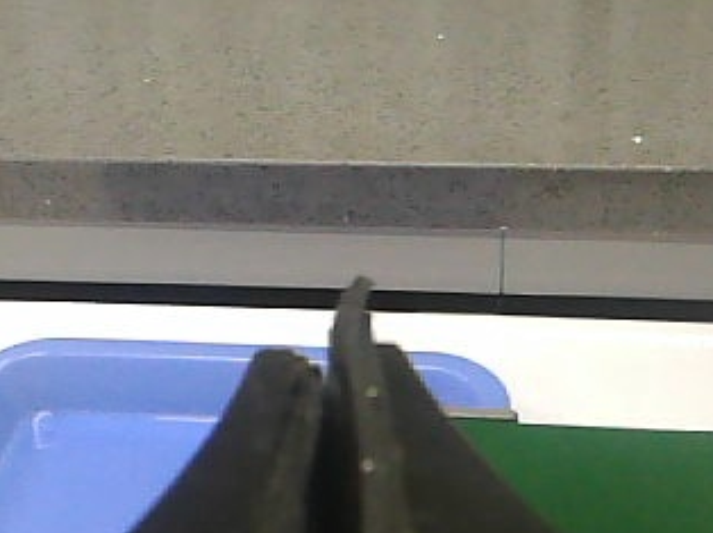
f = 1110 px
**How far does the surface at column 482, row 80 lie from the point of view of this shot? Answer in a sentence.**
The camera is 67.8 centimeters from the surface at column 482, row 80.

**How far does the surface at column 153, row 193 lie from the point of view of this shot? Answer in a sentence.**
The camera is 60.9 centimeters from the surface at column 153, row 193.

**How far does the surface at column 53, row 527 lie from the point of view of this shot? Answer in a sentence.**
The camera is 49.9 centimeters from the surface at column 53, row 527.

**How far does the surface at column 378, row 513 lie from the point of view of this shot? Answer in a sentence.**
The camera is 8.5 centimeters from the surface at column 378, row 513.

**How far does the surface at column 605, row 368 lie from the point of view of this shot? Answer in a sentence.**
The camera is 59.2 centimeters from the surface at column 605, row 368.

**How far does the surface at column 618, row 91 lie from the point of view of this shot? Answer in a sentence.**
The camera is 65.6 centimeters from the surface at column 618, row 91.

